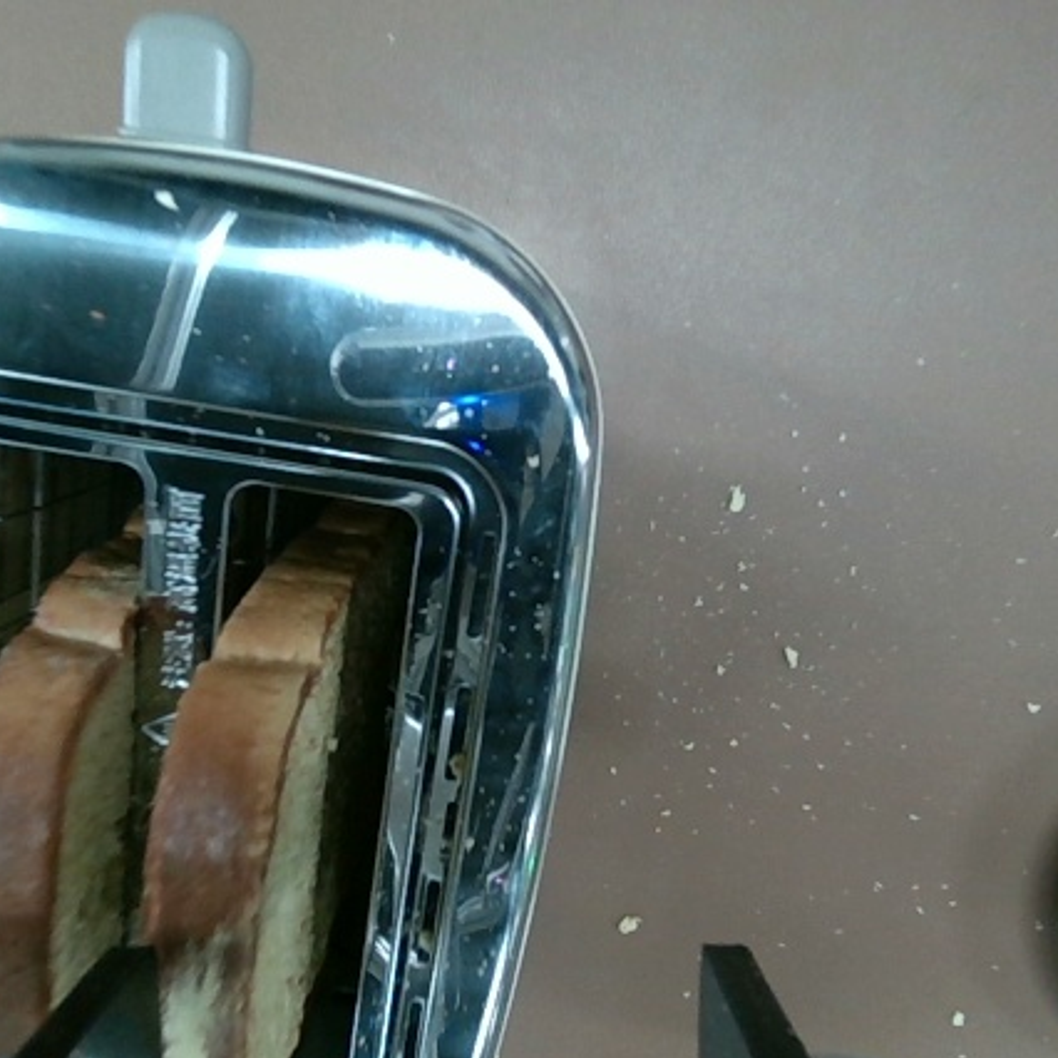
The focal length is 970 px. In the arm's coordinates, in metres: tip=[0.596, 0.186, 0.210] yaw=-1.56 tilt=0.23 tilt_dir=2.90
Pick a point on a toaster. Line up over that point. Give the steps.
Toaster: at (214, 276)
Going straight down, the gripper lands at: (451, 856)
Offset right in the picture ≈ -0.038 m
Offset up in the picture ≈ 0.114 m
Picture right, in the arm's axes = (cos(yaw), sin(yaw)) = (cos(-1.56), sin(-1.56)) = (0.011, -1.000)
Picture up, in the arm's axes = (-sin(yaw), cos(yaw)) = (1.000, 0.011)
Move = offset right · picture right + offset up · picture up = -0.038 · (0.011, -1.000) + 0.114 · (1.000, 0.011) = (0.114, 0.039) m
Target = tip + move = (0.596, 0.186) + (0.114, 0.039) = (0.710, 0.225) m
Distance to move = √(0.114² + 0.039²) = 0.120 m
Lined up before moving (within 0.02 m)? 0.120 ≥ 0.02, so no
